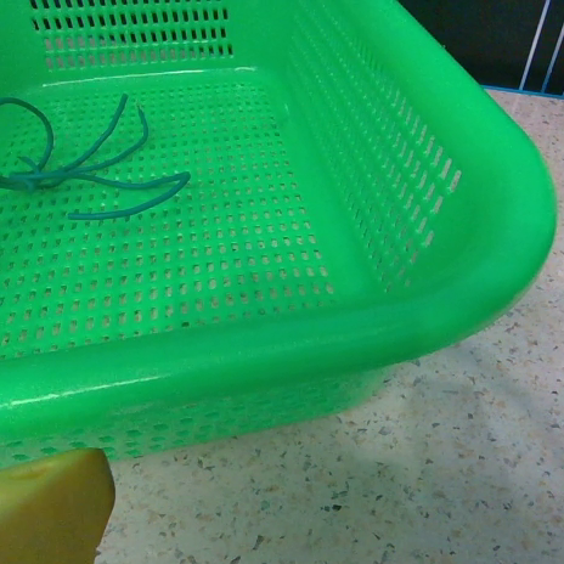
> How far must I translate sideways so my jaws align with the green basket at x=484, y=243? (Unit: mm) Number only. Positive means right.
34
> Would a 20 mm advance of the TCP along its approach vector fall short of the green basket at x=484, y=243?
Yes.
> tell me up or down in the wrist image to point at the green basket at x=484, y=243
up
